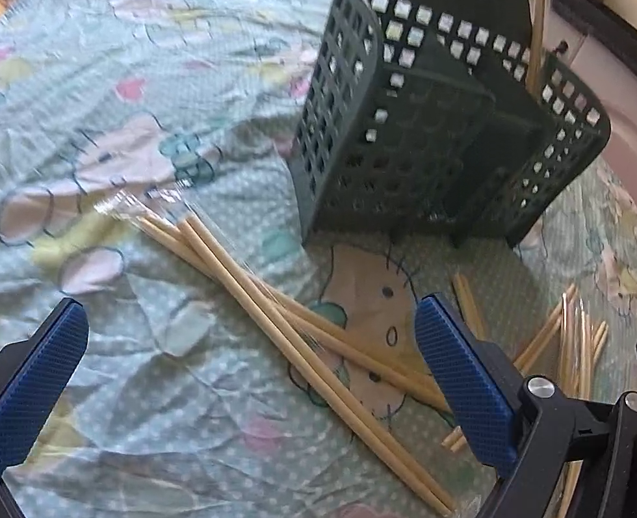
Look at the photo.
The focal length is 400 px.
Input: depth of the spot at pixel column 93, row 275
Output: Somewhere near 16.1 centimetres.
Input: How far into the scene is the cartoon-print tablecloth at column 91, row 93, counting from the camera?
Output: 22.1 centimetres, roughly.
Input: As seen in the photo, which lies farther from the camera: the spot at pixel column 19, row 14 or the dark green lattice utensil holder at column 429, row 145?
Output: the spot at pixel column 19, row 14
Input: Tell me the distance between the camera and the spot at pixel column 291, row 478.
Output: I'd estimate 14.6 centimetres.
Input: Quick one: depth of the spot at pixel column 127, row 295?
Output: It's 16.3 centimetres away.
